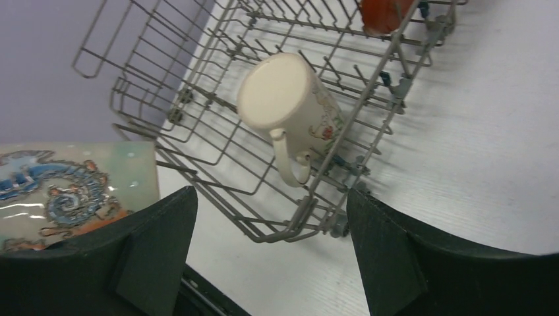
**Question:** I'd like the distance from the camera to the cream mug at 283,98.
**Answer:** 32.2cm

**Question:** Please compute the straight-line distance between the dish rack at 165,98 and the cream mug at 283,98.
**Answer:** 50.8cm

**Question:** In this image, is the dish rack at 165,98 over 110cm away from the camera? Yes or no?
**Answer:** no

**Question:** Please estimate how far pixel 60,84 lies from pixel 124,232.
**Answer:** 64.1cm

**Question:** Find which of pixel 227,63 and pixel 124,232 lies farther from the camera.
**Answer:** pixel 227,63

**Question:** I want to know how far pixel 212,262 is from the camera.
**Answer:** 50.2cm

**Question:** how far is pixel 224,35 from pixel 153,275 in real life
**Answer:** 60.8cm

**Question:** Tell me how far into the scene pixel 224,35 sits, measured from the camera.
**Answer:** 61.7cm

